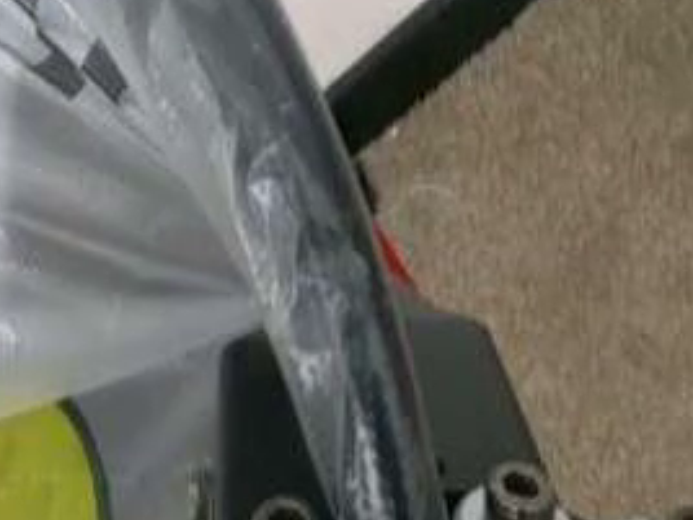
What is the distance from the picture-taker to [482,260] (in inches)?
20.09

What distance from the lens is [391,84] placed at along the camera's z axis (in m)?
0.548

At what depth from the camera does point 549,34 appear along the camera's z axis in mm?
531

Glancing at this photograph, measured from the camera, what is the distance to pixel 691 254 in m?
0.450

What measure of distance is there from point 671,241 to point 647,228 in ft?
0.043

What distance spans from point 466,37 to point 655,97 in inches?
4.55

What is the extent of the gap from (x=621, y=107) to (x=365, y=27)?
0.150 m

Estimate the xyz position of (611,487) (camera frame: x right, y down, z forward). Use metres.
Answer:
(0.129, 0.085, 0.433)

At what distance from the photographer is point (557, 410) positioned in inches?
18.11

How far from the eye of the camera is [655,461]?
42.7cm

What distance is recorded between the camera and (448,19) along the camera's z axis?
1.737 ft

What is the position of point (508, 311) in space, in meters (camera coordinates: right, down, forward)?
(0.089, 0.023, 0.491)

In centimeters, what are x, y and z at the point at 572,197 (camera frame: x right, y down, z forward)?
(12.4, -2.5, 49.3)

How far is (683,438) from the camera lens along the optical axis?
1.390 ft

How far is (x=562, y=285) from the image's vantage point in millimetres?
480
